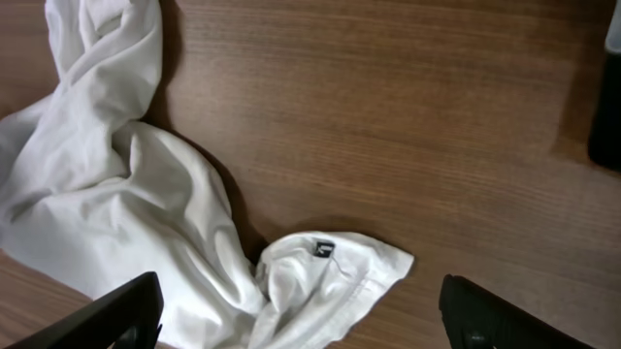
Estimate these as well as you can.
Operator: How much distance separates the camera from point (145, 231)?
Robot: 0.265 m
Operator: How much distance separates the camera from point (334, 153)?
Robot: 0.256 m
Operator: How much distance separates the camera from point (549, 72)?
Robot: 0.212 m
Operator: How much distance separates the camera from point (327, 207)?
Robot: 0.263 m
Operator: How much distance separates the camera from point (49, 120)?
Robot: 0.301 m
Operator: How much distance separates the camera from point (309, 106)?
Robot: 0.255 m
